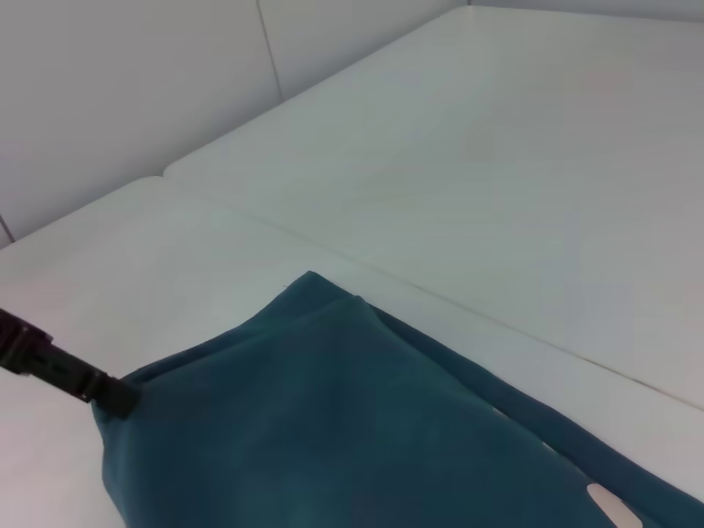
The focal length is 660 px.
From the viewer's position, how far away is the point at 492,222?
57.2cm

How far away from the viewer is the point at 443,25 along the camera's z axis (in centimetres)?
103.7

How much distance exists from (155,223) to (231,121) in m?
0.232

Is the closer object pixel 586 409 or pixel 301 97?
pixel 586 409

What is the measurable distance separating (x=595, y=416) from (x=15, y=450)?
1.250ft

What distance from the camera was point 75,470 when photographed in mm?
437

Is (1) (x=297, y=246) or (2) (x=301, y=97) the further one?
(2) (x=301, y=97)

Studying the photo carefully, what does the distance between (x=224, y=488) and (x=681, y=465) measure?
0.252 metres

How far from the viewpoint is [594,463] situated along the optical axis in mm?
361

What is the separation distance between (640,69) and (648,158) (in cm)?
21.4

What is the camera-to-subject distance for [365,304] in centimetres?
50.9

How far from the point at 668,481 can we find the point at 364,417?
17.1 centimetres

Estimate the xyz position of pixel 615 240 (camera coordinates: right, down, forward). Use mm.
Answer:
(199, -20, 520)

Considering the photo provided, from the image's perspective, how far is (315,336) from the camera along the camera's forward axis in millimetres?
485

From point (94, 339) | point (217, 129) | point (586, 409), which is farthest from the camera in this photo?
point (217, 129)

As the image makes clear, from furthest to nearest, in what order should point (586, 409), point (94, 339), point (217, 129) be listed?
point (217, 129), point (94, 339), point (586, 409)

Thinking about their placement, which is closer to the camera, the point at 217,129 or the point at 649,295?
the point at 649,295

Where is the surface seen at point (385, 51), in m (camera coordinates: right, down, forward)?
(0.041, -0.319, 0.993)

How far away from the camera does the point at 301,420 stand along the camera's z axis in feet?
1.384

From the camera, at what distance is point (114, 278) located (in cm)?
61.5

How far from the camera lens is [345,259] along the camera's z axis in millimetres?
572

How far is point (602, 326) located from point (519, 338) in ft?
0.178

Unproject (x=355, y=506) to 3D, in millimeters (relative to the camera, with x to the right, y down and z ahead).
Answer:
(-1, 131, 365)
